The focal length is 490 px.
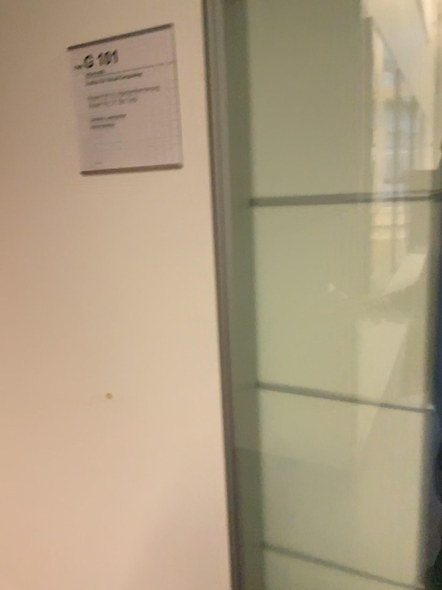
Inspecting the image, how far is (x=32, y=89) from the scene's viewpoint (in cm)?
93

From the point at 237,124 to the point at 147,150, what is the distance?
162 mm

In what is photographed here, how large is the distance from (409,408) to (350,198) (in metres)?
0.37

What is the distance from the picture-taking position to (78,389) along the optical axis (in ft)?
3.37

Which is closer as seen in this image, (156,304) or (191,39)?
(191,39)

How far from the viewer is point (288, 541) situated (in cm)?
101

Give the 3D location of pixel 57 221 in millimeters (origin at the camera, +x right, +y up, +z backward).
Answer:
(-317, 131, -960)

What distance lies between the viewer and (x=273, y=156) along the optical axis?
0.85 m

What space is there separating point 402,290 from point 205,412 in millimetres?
406

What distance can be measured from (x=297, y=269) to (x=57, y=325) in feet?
1.66

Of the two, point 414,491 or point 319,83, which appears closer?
point 319,83

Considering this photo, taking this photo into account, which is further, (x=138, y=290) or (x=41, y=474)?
(x=41, y=474)

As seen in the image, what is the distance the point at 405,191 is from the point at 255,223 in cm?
25

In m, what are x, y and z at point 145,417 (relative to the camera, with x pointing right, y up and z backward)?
(-0.15, -0.25, -0.96)

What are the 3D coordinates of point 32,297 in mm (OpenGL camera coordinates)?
(-393, -18, -1031)

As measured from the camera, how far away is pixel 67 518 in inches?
44.1

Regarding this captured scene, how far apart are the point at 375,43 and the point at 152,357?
645mm

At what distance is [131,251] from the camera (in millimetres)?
896

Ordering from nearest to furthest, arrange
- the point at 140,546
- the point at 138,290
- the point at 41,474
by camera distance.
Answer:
the point at 138,290, the point at 140,546, the point at 41,474

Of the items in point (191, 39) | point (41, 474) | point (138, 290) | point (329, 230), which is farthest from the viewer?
point (41, 474)

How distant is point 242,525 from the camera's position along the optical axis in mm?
962

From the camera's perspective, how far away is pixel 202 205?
32.3 inches

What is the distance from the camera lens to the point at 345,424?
90cm
